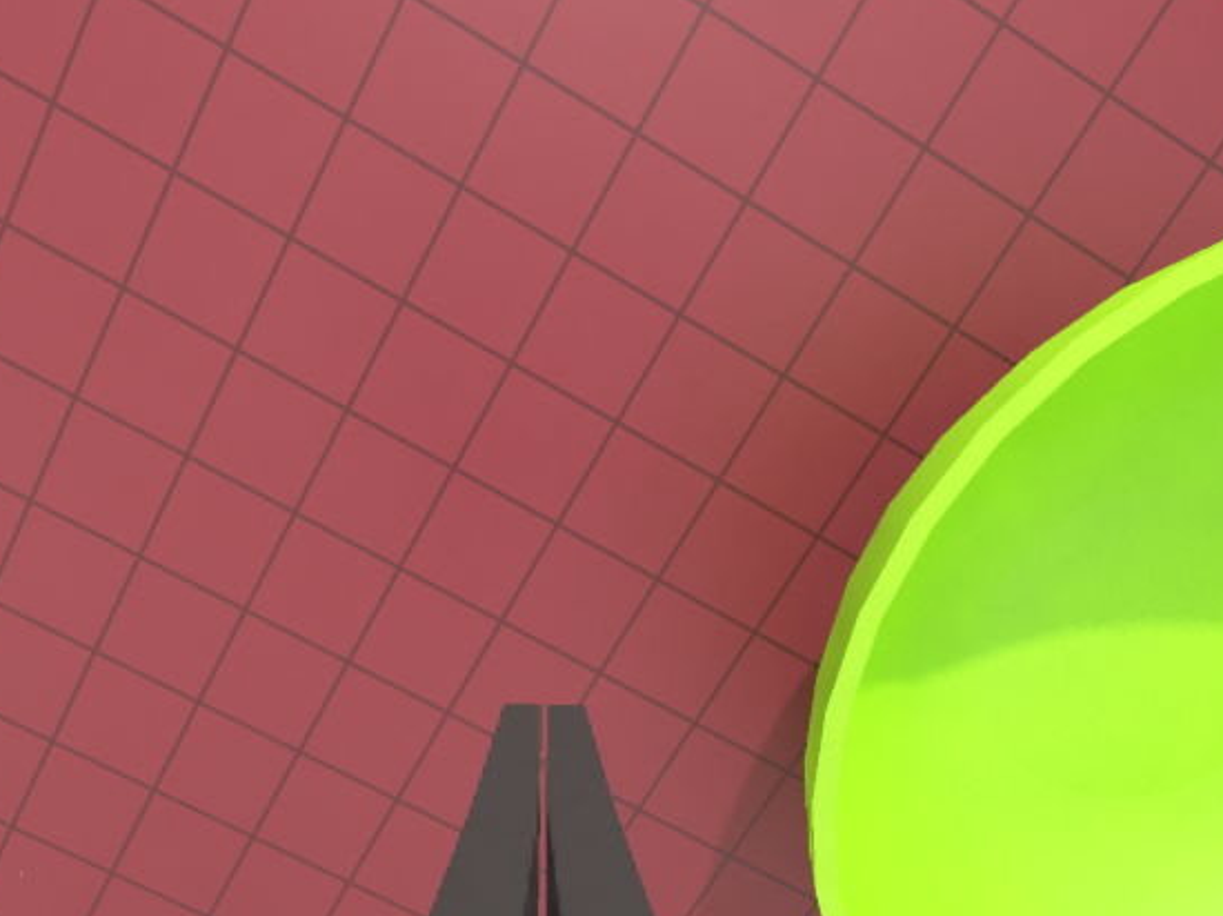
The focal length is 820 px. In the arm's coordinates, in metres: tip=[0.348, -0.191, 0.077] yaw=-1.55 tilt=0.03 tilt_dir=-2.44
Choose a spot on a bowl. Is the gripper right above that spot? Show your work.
Bowl: pixel (1055, 699)
Spot straight below the gripper: (540, 607)
Error right in the image ≈ 0.101 m
Error up in the image ≈ -0.017 m
Image right, in the arm's axes = (cos(yaw), sin(yaw)) = (cos(-1.55), sin(-1.55)) = (0.021, -1.000)
Image up, in the arm's axes = (-sin(yaw), cos(yaw)) = (1.000, 0.021)
Move = error right × image right + error up × image up = 0.101 × (0.021, -1.000) + (-0.017) × (1.000, 0.021) = (-0.015, -0.101) m
Goal = tip + move = (0.348, -0.191) + (-0.015, -0.101) = (0.333, -0.292) m
Length of the move = √((-0.015)² + (-0.101)²) = 0.102 m
Lined up (within 0.02 m)? 0.102 ≥ 0.02, so no
